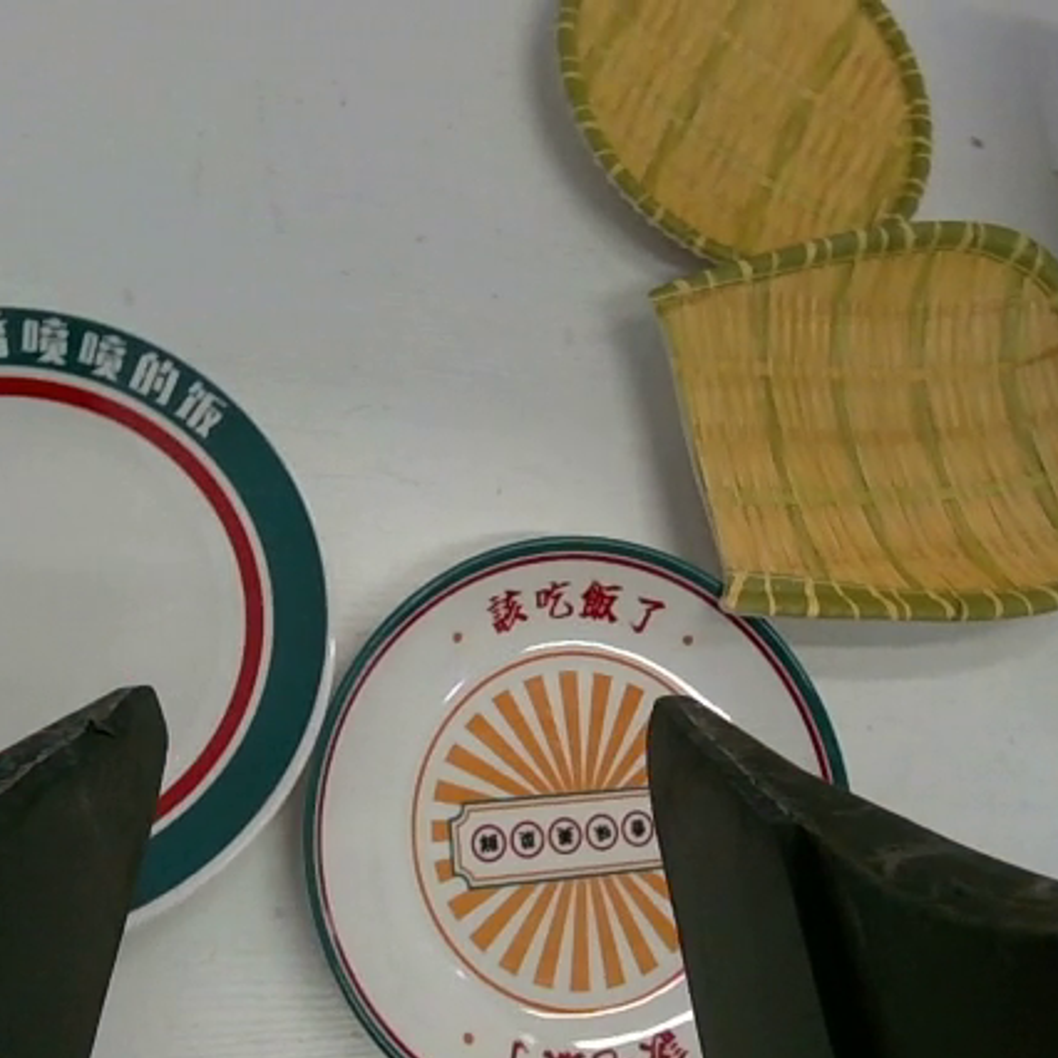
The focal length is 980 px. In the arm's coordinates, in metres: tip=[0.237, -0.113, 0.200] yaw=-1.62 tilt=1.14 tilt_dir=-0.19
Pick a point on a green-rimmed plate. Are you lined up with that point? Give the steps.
Green-rimmed plate: at (490, 895)
Where the gripper would land if lowered straight down: (266, 778)
Offset right in the image ~ 0.079 m
Offset up in the image ~ -0.036 m
Image right, in the arm's axes = (cos(yaw), sin(yaw)) = (cos(-1.62), sin(-1.62)) = (-0.049, -0.999)
Image up, in the arm's axes = (-sin(yaw), cos(yaw)) = (0.999, -0.049)
Move = offset right * image right + offset up * image up = 0.079 * (-0.049, -0.999) + (-0.036) * (0.999, -0.049) = (-0.040, -0.077) m
Goal = tip + move = (0.237, -0.113) + (-0.040, -0.077) = (0.197, -0.190) m
Length of the move = sqrt((-0.040)**2 + (-0.077)**2) = 0.087 m
Lined up (within 0.02 m)? 0.087 >= 0.02, so no
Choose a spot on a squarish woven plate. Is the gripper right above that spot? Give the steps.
Squarish woven plate: at (910, 433)
Where the gripper would land if lowered straight down: (266, 778)
Offset right in the image ~ 0.265 m
Offset up in the image ~ 0.151 m
Image right, in the arm's axes = (cos(yaw), sin(yaw)) = (cos(-1.62), sin(-1.62)) = (-0.049, -0.999)
Image up, in the arm's axes = (-sin(yaw), cos(yaw)) = (0.999, -0.049)
Move = offset right * image right + offset up * image up = 0.265 * (-0.049, -0.999) + 0.151 * (0.999, -0.049) = (0.138, -0.272) m
Goal = tip + move = (0.237, -0.113) + (0.138, -0.272) = (0.375, -0.385) m
Length of the move = sqrt(0.138**2 + (-0.272)**2) = 0.305 m
Lined up (within 0.02 m)? 0.305 >= 0.02, so no
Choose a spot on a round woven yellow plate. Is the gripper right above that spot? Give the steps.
Round woven yellow plate: at (761, 125)
Where the gripper would land if lowered straight down: (266, 778)
Offset right in the image ~ 0.198 m
Offset up in the image ~ 0.284 m
Image right, in the arm's axes = (cos(yaw), sin(yaw)) = (cos(-1.62), sin(-1.62)) = (-0.049, -0.999)
Image up, in the arm's axes = (-sin(yaw), cos(yaw)) = (0.999, -0.049)
Move = offset right * image right + offset up * image up = 0.198 * (-0.049, -0.999) + 0.284 * (0.999, -0.049) = (0.274, -0.212) m
Goal = tip + move = (0.237, -0.113) + (0.274, -0.212) = (0.511, -0.325) m
Length of the move = sqrt(0.274**2 + (-0.212)**2) = 0.346 m
Lined up (within 0.02 m)? 0.346 >= 0.02, so no
